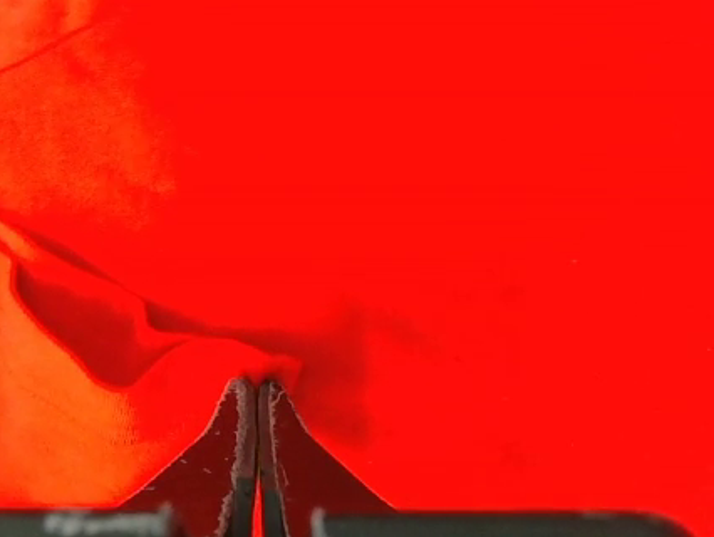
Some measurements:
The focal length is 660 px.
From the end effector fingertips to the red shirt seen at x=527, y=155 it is 7.6 centimeters.
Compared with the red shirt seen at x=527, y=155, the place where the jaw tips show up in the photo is lower.
